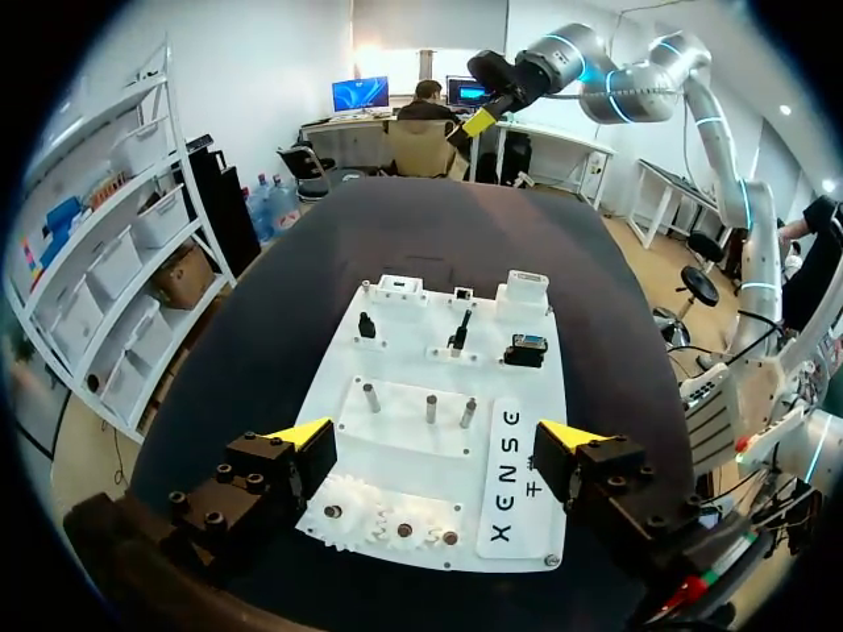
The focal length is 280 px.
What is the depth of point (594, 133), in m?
1.925
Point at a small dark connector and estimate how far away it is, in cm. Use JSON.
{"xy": [528, 349], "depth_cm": 25.3}
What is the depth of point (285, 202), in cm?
167.6
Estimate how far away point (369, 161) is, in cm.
263.9
